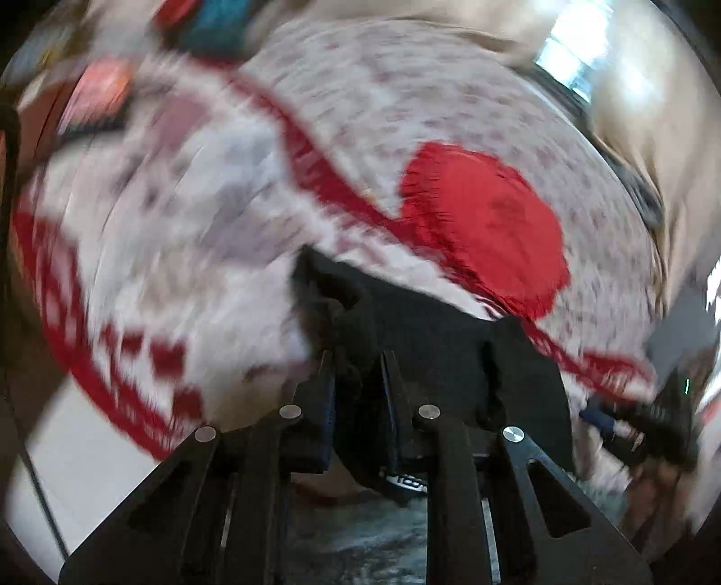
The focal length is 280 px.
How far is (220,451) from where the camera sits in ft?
0.204

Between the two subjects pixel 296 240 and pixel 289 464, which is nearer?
pixel 289 464

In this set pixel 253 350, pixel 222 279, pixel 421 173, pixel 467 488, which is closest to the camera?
pixel 467 488

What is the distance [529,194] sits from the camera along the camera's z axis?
0.509 m

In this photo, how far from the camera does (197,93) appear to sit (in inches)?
9.13

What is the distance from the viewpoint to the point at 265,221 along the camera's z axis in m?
0.282

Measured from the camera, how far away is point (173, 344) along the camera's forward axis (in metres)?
0.154

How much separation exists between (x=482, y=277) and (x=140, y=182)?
47.2 cm

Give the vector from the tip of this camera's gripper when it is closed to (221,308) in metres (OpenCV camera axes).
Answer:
(-0.098, -0.025, 0.053)

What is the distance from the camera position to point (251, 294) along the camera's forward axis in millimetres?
202

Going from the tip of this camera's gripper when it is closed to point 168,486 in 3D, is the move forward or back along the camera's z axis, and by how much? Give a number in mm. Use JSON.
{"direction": "back", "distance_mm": 85}

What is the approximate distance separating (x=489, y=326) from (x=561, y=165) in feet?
2.042

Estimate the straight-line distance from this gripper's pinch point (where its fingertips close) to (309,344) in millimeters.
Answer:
75

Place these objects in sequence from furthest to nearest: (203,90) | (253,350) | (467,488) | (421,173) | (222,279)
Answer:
(421,173) → (203,90) → (222,279) → (253,350) → (467,488)

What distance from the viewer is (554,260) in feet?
1.605

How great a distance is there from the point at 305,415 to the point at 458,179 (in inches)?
20.12

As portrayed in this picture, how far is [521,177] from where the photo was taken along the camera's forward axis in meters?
0.550

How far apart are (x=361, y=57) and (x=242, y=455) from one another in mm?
803

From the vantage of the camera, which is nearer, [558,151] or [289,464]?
[289,464]

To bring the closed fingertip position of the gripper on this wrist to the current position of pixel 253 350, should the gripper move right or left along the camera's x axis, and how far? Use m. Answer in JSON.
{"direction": "left", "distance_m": 0.070}

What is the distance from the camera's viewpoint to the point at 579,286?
615 mm

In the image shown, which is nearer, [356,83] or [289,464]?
[289,464]

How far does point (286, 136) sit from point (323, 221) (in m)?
0.157

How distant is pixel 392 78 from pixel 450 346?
0.660 meters

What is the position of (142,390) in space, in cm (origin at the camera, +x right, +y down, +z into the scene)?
(-14.2, 6.3, 13.5)

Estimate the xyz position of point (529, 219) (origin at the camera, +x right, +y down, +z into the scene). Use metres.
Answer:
(0.354, -0.155, 0.475)

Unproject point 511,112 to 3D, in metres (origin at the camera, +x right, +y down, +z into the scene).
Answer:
(0.398, -0.472, 0.520)
